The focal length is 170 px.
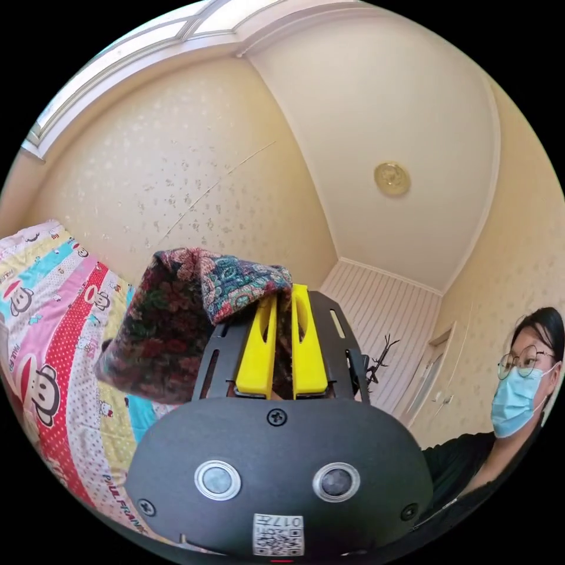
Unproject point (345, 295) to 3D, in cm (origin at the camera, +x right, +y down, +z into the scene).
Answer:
(95.6, 9.4, 252.2)

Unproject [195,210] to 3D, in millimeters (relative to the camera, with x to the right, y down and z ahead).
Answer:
(-769, -687, 1236)

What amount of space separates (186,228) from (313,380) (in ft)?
5.088

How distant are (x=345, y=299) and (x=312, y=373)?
8.521 feet

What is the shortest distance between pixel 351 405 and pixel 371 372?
2.275m

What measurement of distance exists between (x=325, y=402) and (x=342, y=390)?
0.014m

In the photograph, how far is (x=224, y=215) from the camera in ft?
4.708

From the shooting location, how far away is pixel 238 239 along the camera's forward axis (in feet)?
5.278

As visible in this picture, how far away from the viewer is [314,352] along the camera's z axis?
77 millimetres

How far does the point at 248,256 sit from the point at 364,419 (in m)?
1.789

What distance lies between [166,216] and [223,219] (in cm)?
53.0

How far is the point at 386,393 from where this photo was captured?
5.369ft

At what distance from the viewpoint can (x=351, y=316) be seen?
7.592 ft

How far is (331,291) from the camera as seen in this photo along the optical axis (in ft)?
8.690

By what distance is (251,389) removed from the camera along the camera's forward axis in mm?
62

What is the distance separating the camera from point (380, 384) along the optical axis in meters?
1.720

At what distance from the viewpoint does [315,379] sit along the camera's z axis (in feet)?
0.217

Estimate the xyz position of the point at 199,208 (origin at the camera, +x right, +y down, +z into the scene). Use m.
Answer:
(-0.742, -0.716, 1.256)
